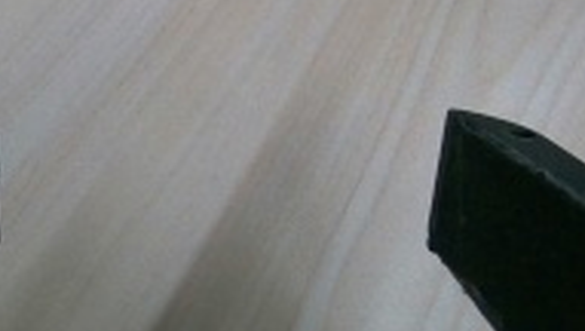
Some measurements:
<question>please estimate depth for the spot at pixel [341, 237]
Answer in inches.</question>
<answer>5.7</answer>
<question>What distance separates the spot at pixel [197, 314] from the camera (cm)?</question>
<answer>13.1</answer>
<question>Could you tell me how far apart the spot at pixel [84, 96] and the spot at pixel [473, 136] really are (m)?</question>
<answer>0.081</answer>
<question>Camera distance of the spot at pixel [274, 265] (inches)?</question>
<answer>5.4</answer>
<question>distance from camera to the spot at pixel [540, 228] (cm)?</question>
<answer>8.2</answer>
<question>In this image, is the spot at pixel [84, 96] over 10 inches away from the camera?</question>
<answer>No</answer>
